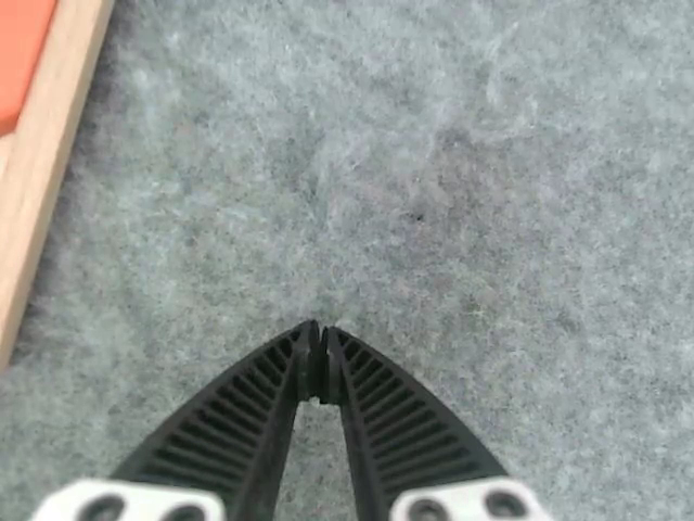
Need to know how much deeper the point at (592, 317) is than the point at (24, 360). 4.6cm
Need to know how much deeper the point at (423, 295) is than the point at (68, 174). 2.3cm
Need to know how much deeper the point at (555, 309) is than the point at (194, 94). 2.4cm
Quick one: depth of the point at (616, 177)? 17.7cm
What is the distance between the point at (555, 309) and the point at (194, 94), measured point to point? 13.2cm
